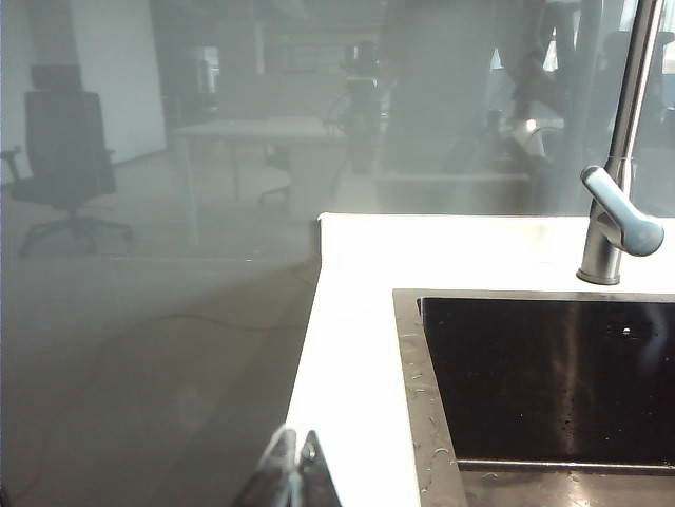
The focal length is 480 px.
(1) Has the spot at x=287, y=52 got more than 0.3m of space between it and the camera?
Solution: Yes.
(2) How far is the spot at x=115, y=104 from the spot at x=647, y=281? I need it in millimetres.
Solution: 680mm.
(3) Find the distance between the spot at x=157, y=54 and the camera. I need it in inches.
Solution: 23.0in.
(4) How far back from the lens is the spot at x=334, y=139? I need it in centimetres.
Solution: 60.9cm.
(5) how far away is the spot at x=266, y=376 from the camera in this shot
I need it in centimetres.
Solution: 72.4cm.
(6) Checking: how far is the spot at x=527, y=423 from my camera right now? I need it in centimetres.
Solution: 54.1cm.
